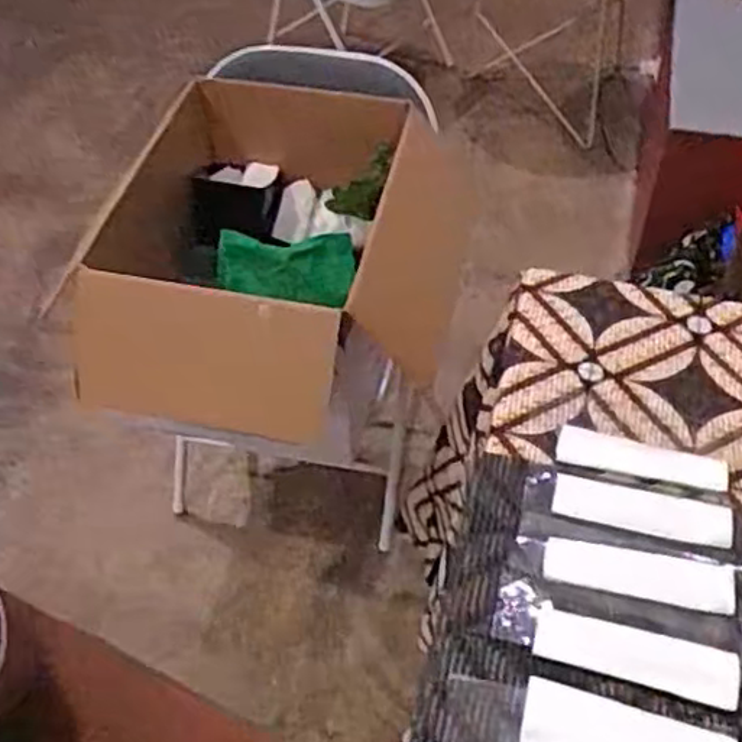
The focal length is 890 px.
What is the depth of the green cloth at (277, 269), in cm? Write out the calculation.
Edges: (216, 268), (356, 271)
True size: about 23.4 cm
Apparent size = sqrt((356 - 216)^2 + (271 - 268)^2) = 140 px
Depth = focal length * true size / apparent size = 890 * 23.4 / 140 = 148.8 cm
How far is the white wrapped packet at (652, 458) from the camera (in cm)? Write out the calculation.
Edges: (556, 443), (729, 481)
True size: about 16.8 cm
Apparent size = sqrt((729 - 556)^2 + (481 - 443)^2) = 177 px
Depth = focal length * true size / apparent size = 890 * 16.8 / 177 = 84.5 cm
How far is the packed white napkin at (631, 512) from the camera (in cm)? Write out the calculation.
Edges: (552, 493), (734, 531)
True size: about 16.9 cm
Apparent size = sqrt((734 - 552)^2 + (531 - 493)^2) = 186 px
Depth = focal length * true size / apparent size = 890 * 16.9 / 186 = 80.9 cm
